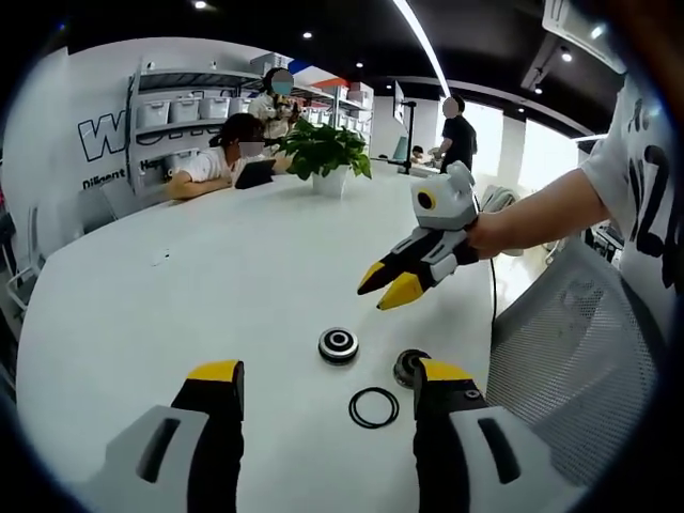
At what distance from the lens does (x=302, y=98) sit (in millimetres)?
2948

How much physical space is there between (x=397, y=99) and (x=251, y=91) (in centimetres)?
197.7

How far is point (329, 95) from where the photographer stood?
281.2cm

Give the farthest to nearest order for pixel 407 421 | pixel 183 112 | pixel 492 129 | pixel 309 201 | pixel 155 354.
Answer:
1. pixel 492 129
2. pixel 183 112
3. pixel 309 201
4. pixel 155 354
5. pixel 407 421

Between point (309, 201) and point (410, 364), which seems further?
point (309, 201)

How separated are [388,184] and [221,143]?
922mm

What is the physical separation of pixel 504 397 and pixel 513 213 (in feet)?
0.79

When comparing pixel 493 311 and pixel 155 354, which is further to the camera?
pixel 493 311

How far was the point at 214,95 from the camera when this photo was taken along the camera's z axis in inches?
74.18

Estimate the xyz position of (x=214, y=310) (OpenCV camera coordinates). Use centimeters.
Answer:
(-17.5, 7.0, 27.9)

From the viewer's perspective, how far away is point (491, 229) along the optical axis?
24.8 cm

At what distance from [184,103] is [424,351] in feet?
7.75

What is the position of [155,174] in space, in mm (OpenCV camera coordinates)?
(-1813, -850, 1565)

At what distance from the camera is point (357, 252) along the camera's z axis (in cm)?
45.6

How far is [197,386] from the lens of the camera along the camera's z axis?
0.07 m

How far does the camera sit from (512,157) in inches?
137.49

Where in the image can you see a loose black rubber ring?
(373, 407)

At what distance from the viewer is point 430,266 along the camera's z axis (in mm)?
221
